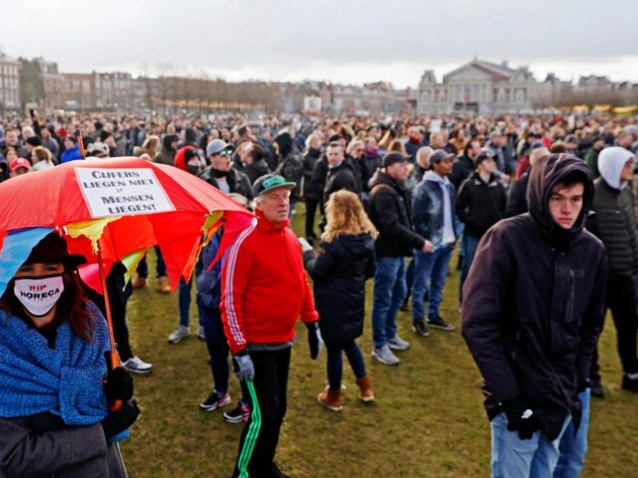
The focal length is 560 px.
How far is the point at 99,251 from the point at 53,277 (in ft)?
0.63

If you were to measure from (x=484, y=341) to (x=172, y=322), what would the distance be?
4679 mm

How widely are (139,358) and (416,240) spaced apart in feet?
9.72

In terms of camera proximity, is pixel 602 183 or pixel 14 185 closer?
pixel 14 185

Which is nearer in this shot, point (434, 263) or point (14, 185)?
point (14, 185)

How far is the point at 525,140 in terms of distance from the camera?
44.6 feet

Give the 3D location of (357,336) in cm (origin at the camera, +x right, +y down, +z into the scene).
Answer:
(31, 78, 453)

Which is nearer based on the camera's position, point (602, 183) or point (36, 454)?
point (36, 454)

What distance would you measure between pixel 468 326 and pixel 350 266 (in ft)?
6.22

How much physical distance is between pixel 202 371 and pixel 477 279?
3458 millimetres

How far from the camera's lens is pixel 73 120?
2729 centimetres

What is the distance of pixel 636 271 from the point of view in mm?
4860

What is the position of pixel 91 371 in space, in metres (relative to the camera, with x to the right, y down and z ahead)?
(-0.80, 0.47, 1.98)

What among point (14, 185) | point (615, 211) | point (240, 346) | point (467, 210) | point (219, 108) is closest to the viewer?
point (14, 185)

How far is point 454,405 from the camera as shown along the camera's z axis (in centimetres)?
483

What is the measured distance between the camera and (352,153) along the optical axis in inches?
355

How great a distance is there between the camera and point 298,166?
10217 millimetres

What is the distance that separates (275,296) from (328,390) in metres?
1.56

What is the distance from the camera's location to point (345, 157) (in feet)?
30.4

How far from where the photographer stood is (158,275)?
25.4 feet

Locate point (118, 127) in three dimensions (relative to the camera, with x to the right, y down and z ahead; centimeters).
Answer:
(-798, -442, 2231)

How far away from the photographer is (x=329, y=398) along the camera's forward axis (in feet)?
15.4

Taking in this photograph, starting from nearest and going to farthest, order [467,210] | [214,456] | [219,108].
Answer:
[214,456] < [467,210] < [219,108]
